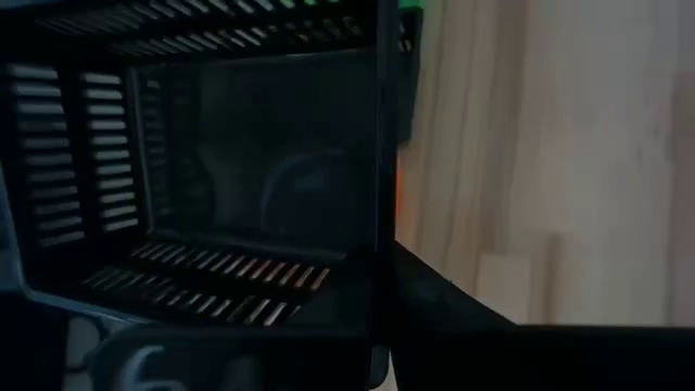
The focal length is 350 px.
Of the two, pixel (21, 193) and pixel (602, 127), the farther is pixel (602, 127).
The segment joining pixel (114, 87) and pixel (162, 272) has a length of 11.6 centimetres.
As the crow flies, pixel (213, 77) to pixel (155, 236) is 10.3 centimetres.
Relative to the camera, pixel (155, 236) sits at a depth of 21.7 centimetres.
